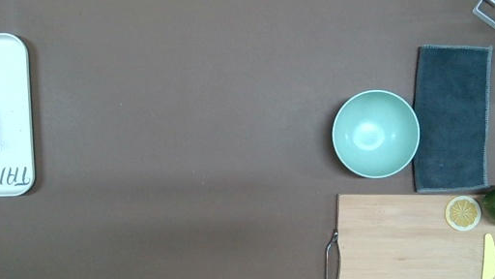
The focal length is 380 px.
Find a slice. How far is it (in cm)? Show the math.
Location: (462, 213)
Endpoints: (450, 225), (476, 200)
Size in the image = sqrt((476 - 450)^2 + (225 - 200)^2) = 36 px
Physical size ≈ 5.8 cm
Distance = focal length * physical size / size in the image = 380 * 5.8 / 36 = 61.2 cm
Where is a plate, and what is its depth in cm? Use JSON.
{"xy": [0, 139], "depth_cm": 61.4}
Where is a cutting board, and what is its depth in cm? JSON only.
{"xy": [397, 242], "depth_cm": 61.4}
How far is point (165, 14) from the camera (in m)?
0.606
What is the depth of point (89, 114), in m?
0.615
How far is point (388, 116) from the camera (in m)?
0.591
